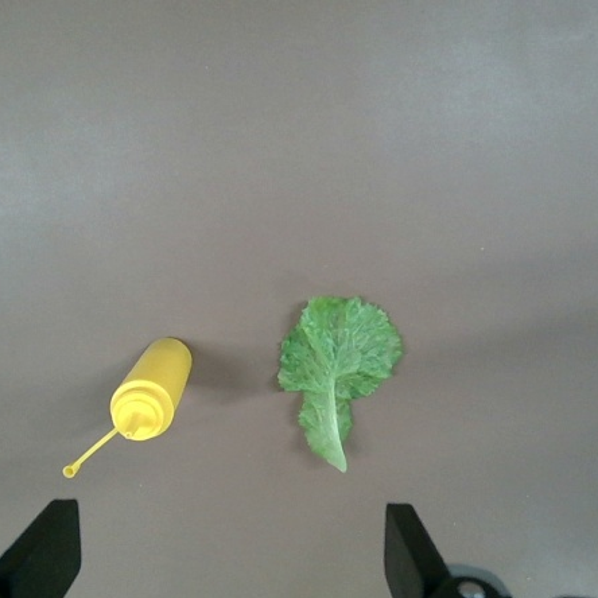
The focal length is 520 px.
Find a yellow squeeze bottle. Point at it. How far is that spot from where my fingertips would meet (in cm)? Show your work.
Where the fingertips would meet: at (236, 515), depth ≈ 16.4 cm
Yellow squeeze bottle: at (151, 388), depth ≈ 38.3 cm
Forward = object depth - fingertip depth = 38.3 - 16.4 = 21.9 cm
Right of the fingertips ≈ -7.7 cm
Down from the fingertips ≈ -1.3 cm
Total distance = sqrt(forward^2 + right^2 + down^2) = sqrt(21.9^2 + (-7.7)^2 + (-1.3)^2) = 23.3 cm
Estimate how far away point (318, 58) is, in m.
0.467
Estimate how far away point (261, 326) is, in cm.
52.2
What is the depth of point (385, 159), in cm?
48.8
